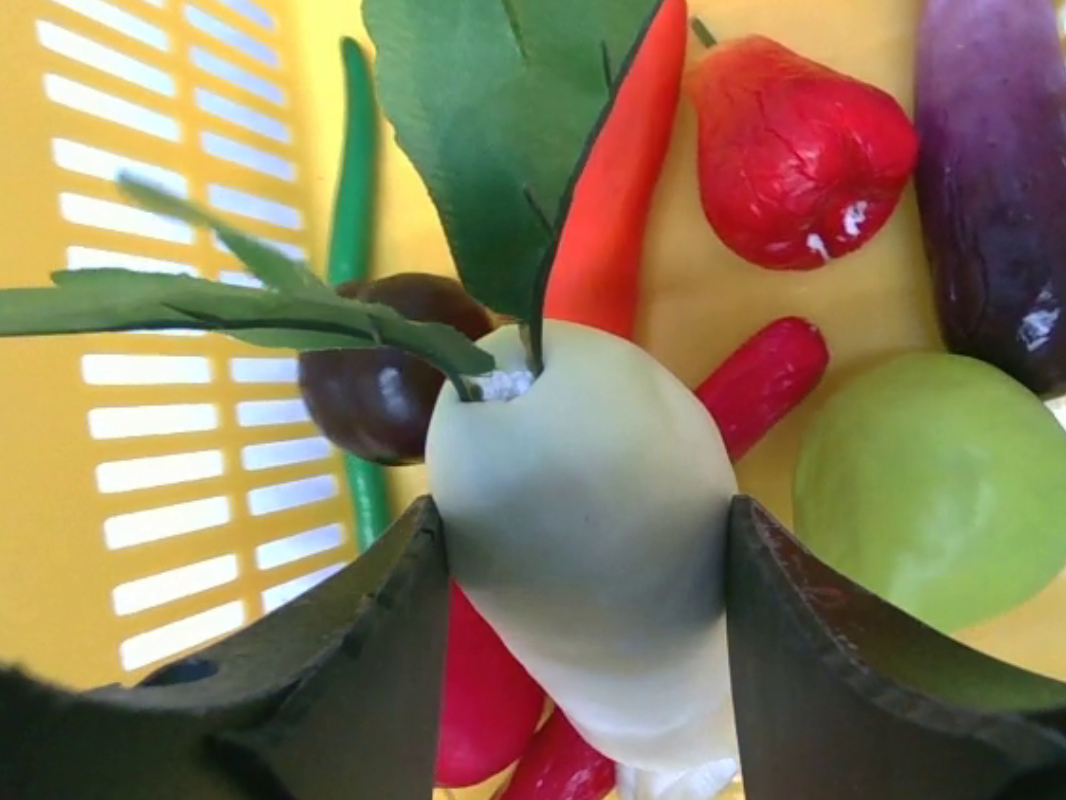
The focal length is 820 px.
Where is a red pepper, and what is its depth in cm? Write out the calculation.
Pixel: (791, 145)
Opposite edges: (699, 123), (892, 211)
Size in the image = √((892 − 699)² + (211 − 123)²) = 212 px
Real size ≈ 6.0 cm
Depth = focal length × real size ÷ size in the image = 820 × 6.0 ÷ 212 = 23.2 cm
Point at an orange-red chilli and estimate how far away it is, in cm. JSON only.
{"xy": [621, 163], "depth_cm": 24.8}
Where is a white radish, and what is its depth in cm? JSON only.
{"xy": [592, 600], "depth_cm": 12.9}
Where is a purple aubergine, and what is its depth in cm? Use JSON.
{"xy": [1010, 163], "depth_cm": 21.1}
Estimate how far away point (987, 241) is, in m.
0.212
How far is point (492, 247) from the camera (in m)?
0.114
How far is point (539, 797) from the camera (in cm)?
25.5
